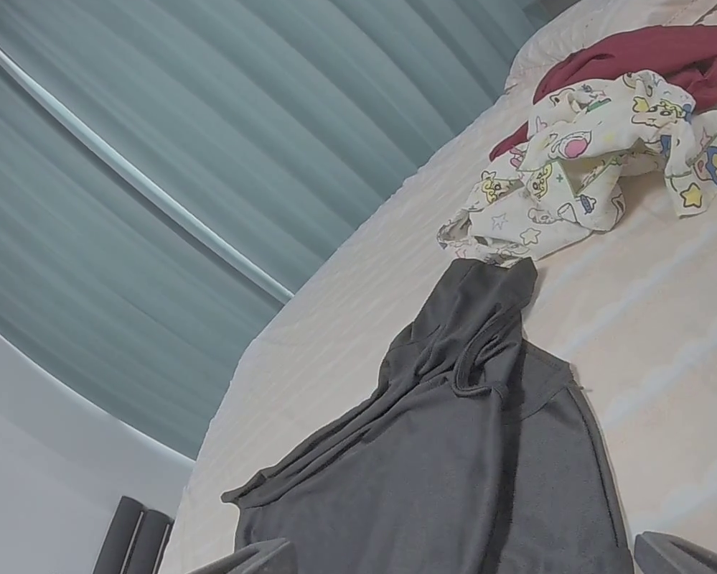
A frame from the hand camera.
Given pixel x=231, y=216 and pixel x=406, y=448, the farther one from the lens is pixel x=231, y=216.
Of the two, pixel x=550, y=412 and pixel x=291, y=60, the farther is pixel x=291, y=60.
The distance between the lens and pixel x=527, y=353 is 29 cm.
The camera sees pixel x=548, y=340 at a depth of 28 cm.
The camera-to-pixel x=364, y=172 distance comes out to 162 cm.
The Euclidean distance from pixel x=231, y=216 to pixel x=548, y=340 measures 167 cm.
